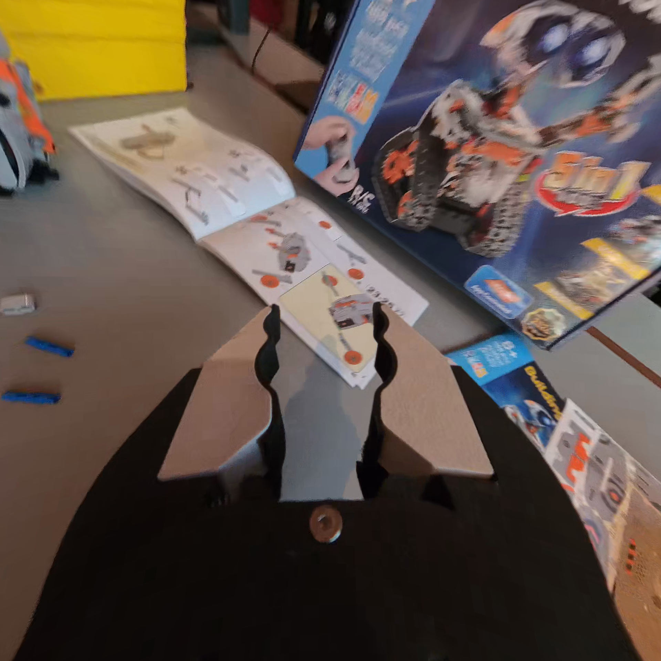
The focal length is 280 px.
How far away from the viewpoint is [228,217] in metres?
0.25

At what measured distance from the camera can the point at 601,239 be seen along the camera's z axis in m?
0.21

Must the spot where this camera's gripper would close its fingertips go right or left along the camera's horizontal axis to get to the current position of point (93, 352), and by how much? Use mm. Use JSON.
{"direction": "left", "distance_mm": 148}

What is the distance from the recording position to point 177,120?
0.32 metres

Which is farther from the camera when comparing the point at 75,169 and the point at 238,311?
the point at 75,169

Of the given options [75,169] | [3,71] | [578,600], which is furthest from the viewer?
[75,169]

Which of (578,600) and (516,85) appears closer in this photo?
(578,600)

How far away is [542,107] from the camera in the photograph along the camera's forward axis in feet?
0.66

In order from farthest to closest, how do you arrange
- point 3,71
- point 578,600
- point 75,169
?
1. point 75,169
2. point 3,71
3. point 578,600

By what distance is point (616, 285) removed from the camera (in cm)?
21.7

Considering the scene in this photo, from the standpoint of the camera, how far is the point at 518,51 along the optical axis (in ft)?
0.65

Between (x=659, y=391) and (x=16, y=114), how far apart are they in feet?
2.03

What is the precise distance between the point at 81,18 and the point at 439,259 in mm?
394

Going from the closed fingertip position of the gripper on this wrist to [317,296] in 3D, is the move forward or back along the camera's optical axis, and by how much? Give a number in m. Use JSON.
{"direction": "forward", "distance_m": 0.091}

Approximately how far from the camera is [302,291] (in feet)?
0.79

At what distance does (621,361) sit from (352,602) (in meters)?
0.43

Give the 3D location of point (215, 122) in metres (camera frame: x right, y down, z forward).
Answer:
(-0.141, -0.255, 0.340)

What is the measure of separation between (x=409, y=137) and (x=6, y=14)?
34.2 cm

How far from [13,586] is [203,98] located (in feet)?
1.56

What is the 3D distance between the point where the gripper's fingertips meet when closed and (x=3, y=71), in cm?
25.1

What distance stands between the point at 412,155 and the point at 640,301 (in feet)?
1.37

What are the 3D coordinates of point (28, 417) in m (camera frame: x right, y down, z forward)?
(-0.164, 0.047, 0.150)

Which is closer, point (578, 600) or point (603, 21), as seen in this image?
point (578, 600)

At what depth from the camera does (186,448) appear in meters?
0.07

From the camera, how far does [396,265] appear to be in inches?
11.69

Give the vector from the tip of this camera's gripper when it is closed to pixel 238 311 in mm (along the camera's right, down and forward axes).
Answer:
(-71, -2, 65)

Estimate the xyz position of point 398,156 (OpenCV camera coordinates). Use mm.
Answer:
(62, -159, 253)
